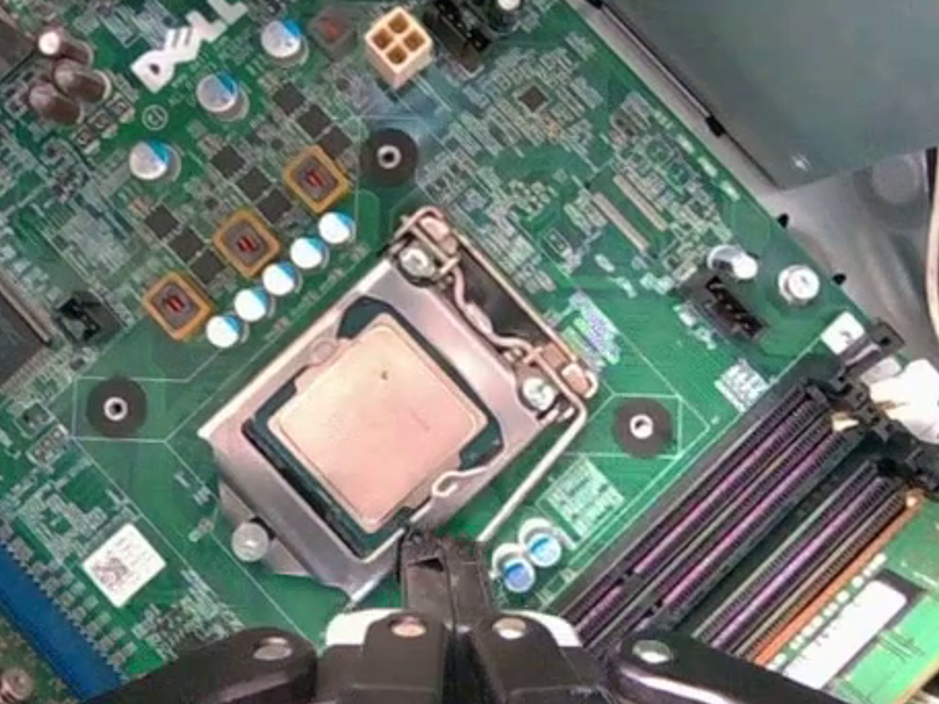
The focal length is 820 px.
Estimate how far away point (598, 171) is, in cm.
17.0
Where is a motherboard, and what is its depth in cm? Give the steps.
Location: (314, 254)
Endpoints: (62, 678), (669, 113)
Size in the image = √((669 - 62)² + (678 - 113)²) = 829 px
Actual size ≈ 16.4 cm
Distance from the camera = focal length × actual size / size in the image = 820 × 16.4 / 829 = 16.2 cm
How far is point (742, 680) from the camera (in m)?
0.089
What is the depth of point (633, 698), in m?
0.092
